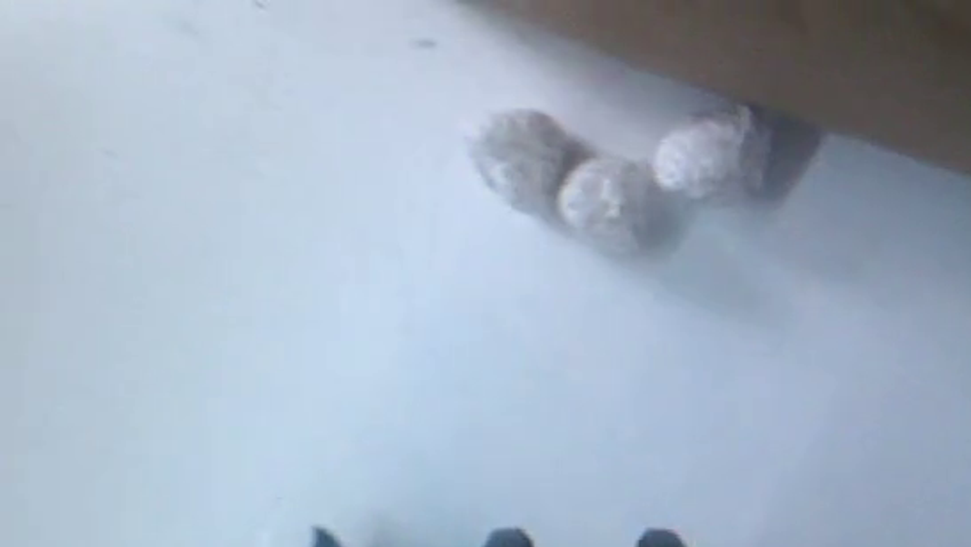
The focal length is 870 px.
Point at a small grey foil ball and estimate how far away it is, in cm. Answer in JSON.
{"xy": [712, 158], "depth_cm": 15.2}
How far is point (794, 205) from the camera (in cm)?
15.1
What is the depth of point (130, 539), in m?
0.184
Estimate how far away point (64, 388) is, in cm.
18.9
